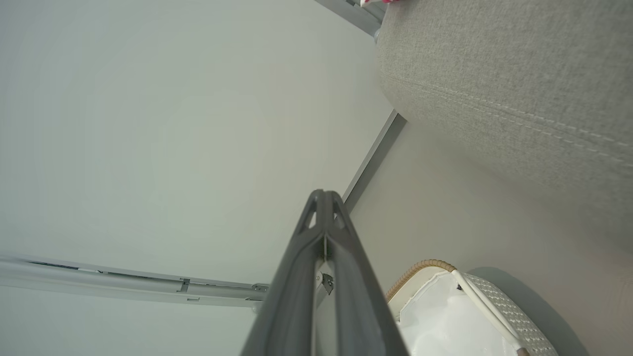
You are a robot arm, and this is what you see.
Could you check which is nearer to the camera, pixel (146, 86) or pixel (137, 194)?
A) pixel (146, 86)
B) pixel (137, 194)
A
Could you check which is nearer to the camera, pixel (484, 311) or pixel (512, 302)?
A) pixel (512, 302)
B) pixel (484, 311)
B
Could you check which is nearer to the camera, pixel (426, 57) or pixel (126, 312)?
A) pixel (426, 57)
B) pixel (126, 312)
A
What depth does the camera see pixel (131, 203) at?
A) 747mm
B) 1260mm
A
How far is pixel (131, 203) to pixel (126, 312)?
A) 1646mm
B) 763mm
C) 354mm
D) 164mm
C
